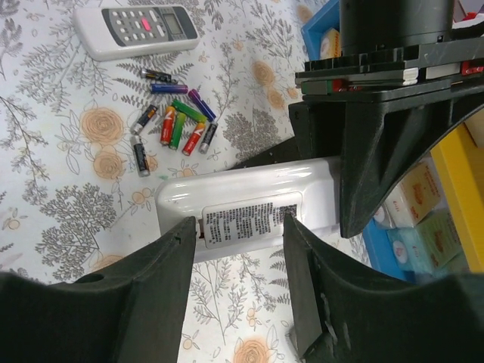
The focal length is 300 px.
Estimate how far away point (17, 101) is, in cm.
26.2
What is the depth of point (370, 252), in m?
0.448
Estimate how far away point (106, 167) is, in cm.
28.7
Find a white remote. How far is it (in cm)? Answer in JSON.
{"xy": [113, 33], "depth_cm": 30.6}
